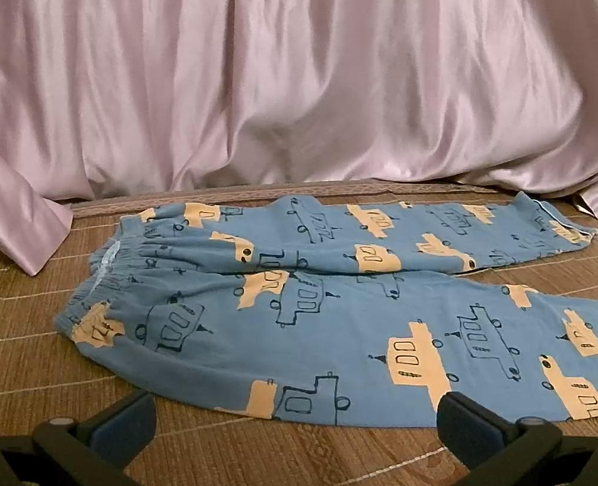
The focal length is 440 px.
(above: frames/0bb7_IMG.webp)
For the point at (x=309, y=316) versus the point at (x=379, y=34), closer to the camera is the point at (x=309, y=316).
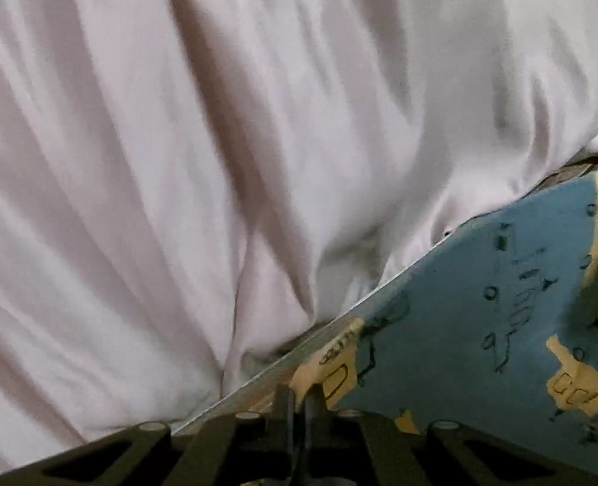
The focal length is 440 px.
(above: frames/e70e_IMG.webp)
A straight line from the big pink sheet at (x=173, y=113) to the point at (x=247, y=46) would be 6.5 cm long.
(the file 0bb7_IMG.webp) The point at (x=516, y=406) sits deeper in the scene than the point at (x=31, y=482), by 17.1 cm.
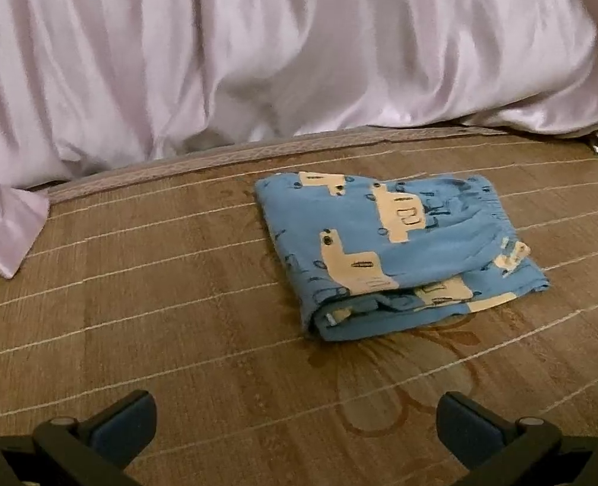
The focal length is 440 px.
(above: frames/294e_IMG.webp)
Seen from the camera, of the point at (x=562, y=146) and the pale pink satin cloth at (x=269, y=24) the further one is the point at (x=562, y=146).
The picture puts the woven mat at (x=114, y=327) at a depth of 28.9 cm.
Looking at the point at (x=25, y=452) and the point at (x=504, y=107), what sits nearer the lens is the point at (x=25, y=452).
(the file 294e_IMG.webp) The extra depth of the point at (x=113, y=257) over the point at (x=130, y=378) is 10.6 cm.
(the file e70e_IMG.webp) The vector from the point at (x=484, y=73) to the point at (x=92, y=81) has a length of 32.0 cm.
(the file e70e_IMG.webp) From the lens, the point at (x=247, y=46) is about 23.7 cm away.
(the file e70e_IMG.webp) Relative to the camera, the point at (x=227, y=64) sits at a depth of 24.2 cm.
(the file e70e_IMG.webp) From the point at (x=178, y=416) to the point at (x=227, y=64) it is 25.8 cm.
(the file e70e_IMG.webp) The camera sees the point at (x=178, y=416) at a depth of 31.8 cm.
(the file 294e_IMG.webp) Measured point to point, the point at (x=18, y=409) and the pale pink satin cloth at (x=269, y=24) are 42.9 cm apart.
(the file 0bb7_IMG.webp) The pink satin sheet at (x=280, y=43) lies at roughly 49.2 cm from the camera.
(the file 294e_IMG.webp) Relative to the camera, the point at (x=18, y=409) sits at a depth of 22.5 cm.
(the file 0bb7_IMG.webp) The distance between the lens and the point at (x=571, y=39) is 53.1 cm.
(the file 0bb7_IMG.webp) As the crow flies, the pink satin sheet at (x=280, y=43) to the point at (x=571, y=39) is 44.6 cm.
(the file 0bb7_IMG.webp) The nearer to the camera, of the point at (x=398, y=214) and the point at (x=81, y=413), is the point at (x=81, y=413).
